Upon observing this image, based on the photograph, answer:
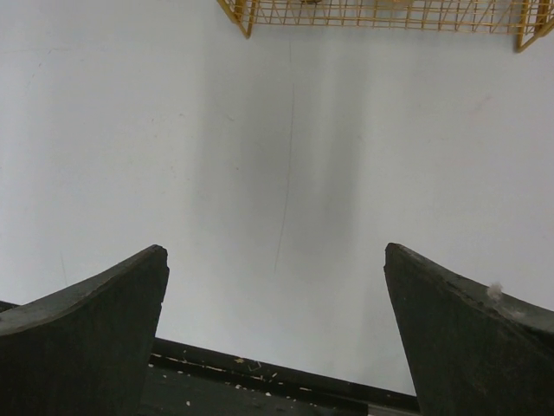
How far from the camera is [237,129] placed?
38.8 cm

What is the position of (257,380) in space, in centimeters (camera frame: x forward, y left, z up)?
(38.6, 2.0, -18.0)

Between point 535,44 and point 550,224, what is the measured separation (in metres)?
0.159

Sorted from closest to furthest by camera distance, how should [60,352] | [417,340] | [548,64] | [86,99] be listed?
[60,352], [417,340], [548,64], [86,99]

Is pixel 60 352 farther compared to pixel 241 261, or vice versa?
pixel 241 261

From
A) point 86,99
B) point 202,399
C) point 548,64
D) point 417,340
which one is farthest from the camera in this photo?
point 86,99

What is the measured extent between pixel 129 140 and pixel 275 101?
0.562ft

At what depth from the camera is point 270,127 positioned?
1.246ft

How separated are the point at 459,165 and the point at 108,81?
1.255ft

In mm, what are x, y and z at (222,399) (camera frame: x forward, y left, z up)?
(389, 57, -202)

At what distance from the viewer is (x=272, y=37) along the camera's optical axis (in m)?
0.379

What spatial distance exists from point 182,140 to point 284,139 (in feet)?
0.369

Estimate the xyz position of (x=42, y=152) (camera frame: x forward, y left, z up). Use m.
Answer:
(0.442, 0.280, 0.066)

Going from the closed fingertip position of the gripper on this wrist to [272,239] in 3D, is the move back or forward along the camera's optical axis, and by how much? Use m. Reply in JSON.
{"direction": "forward", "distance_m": 0.231}

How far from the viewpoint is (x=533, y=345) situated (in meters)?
0.064

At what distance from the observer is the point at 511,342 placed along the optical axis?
0.070 m

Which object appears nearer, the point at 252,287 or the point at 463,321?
the point at 463,321

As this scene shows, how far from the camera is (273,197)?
0.379 metres

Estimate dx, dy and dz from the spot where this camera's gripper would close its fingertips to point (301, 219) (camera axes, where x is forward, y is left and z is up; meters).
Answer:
(0.224, -0.025, 0.006)

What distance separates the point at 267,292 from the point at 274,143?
0.152m

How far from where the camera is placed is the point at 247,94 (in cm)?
38.5

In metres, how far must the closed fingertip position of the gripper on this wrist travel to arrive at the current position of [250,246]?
0.238

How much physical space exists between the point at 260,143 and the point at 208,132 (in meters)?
0.060

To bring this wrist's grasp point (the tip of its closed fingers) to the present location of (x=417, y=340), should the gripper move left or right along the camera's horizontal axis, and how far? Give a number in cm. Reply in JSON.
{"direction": "right", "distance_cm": 4.5}

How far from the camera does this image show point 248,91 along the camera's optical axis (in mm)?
385

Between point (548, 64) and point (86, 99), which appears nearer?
point (548, 64)

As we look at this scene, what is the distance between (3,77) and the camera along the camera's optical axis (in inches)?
17.87
